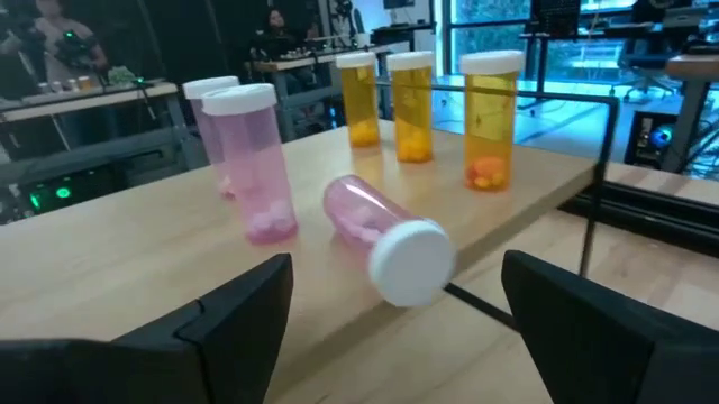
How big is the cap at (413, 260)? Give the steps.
True size: about 2.6 cm
Edge pixels: (383, 295), (441, 229)
Size in the image = sqrt((441 - 383)^2 + (295 - 229)^2) = 88 px
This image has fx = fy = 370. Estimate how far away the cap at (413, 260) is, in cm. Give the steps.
Depth = focal length * true size / size in the image = 370 * 2.6 / 88 = 10.9 cm
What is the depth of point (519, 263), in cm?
9.6
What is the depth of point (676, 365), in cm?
5.3
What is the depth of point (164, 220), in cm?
18.4
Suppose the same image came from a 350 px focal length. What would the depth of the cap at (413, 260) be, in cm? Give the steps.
Depth = focal length * true size / size in the image = 350 * 2.6 / 88 = 10.3 cm
